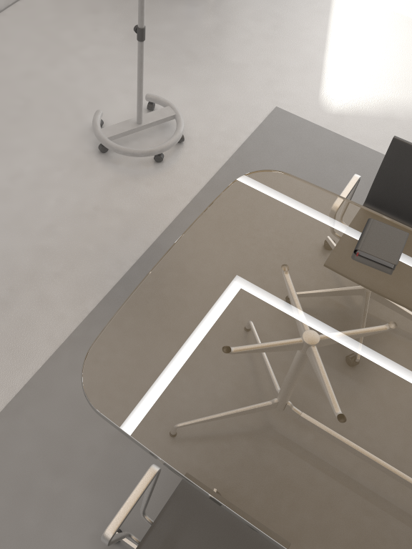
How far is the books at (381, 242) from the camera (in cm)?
244.7
